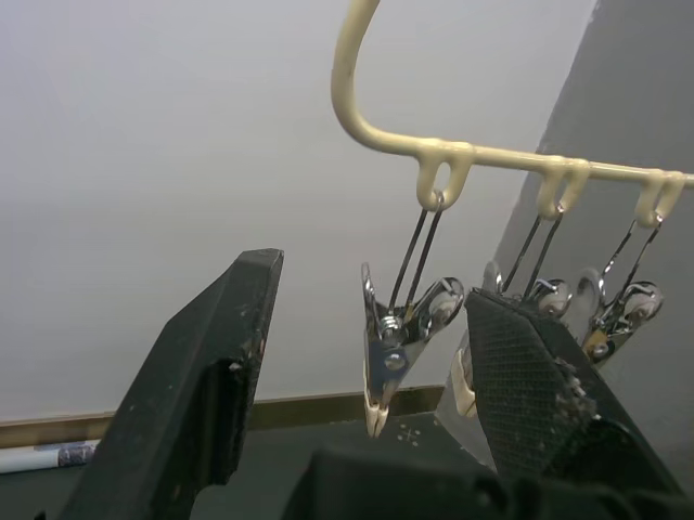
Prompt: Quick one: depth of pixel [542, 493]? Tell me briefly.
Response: 0.051 m or so.

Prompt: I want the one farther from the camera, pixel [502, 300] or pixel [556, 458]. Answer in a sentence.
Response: The more distant is pixel [502, 300].

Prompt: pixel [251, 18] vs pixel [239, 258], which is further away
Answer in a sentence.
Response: That would be pixel [251, 18].

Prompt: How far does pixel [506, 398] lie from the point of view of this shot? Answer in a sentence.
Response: I'd say 0.082 m.

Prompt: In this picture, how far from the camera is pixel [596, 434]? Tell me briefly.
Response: 0.063 m.

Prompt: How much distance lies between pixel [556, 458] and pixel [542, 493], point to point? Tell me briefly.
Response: Around 0.019 m, point to point.

